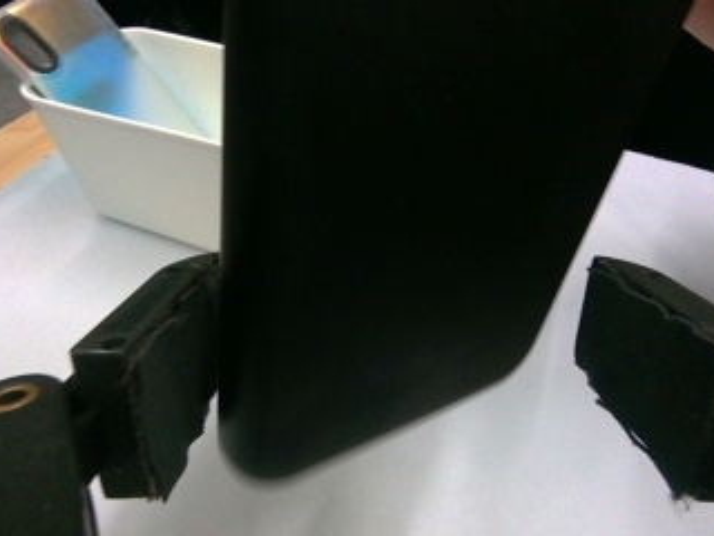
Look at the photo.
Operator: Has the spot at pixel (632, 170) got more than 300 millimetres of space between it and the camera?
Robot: Yes
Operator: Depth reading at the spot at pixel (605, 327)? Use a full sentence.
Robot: The estimated depth of the spot at pixel (605, 327) from the camera is 91 millimetres.
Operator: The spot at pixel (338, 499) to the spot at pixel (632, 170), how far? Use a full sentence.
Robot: The real-world distance between the spot at pixel (338, 499) and the spot at pixel (632, 170) is approximately 345 millimetres.
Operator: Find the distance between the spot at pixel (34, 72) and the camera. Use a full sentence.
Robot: From the lens, the spot at pixel (34, 72) is about 265 millimetres away.
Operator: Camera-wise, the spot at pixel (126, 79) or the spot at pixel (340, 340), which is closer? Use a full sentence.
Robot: Of the spot at pixel (126, 79) and the spot at pixel (340, 340), the shallower in depth is the spot at pixel (340, 340).
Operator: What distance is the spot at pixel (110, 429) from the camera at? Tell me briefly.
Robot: The depth of the spot at pixel (110, 429) is 67 millimetres.
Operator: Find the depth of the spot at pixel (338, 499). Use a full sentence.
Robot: From where the picture was taken, the spot at pixel (338, 499) is about 220 millimetres away.
